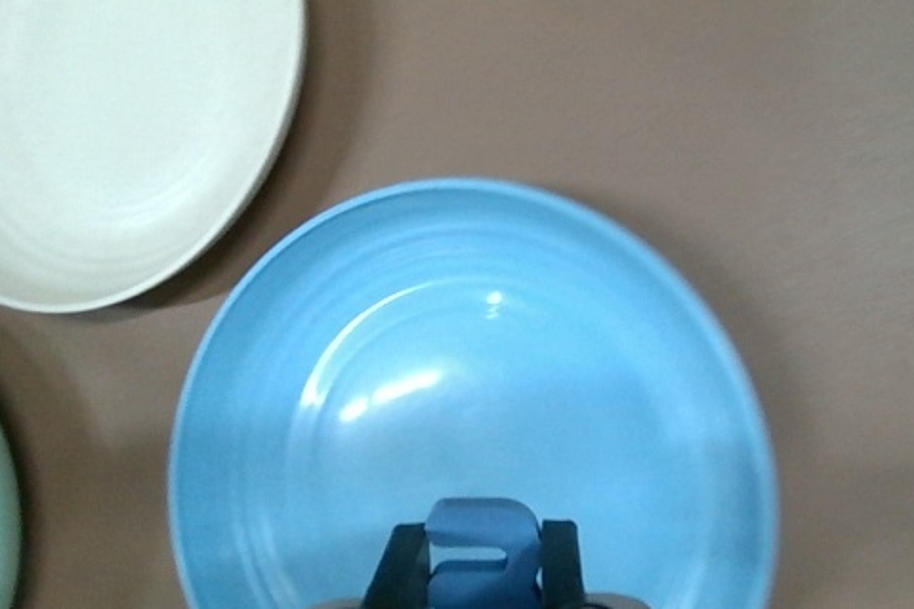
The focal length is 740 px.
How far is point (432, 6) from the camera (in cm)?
27.1
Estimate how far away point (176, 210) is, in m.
0.288
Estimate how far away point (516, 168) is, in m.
0.260
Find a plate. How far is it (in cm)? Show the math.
Pixel: (449, 336)
Edges: (175, 421), (757, 402)
Apparent size = √((757 - 175)² + (421 - 402)²) = 582 px
Actual size ≈ 19.5 cm
Depth = focal length · actual size / apparent size = 740 · 19.5 / 582 = 24.8 cm
